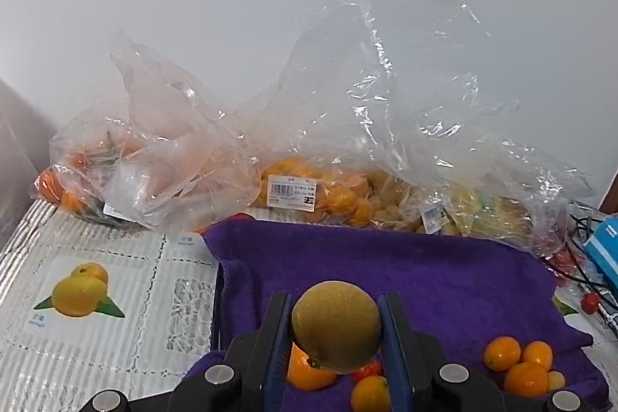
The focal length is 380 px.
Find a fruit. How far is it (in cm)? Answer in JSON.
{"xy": [335, 319], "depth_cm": 10.2}
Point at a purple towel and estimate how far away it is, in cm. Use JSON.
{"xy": [468, 291], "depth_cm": 38.0}
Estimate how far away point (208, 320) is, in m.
0.291
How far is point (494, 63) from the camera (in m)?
0.475
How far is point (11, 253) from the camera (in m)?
0.276
